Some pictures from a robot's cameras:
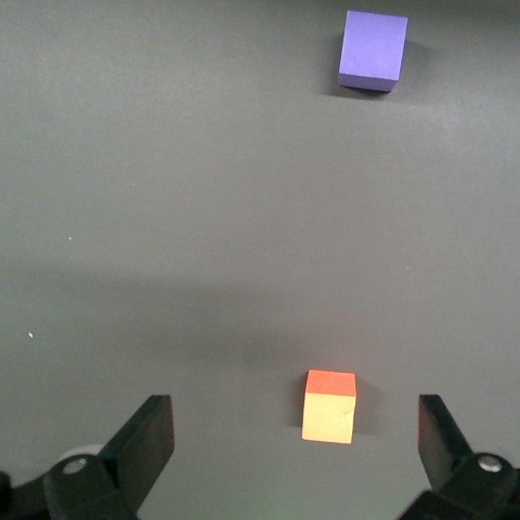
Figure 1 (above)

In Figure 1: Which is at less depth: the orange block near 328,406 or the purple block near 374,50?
purple block
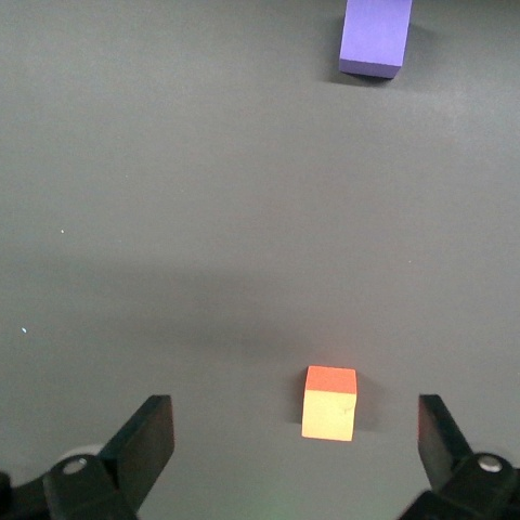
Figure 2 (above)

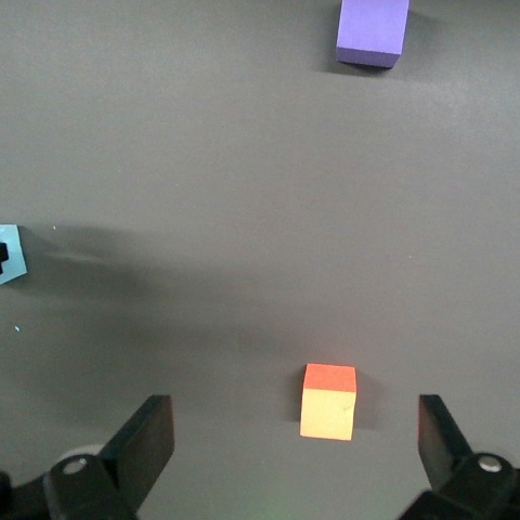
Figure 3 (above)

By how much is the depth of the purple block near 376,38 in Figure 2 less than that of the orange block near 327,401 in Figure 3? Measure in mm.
71
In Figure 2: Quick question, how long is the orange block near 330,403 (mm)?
84
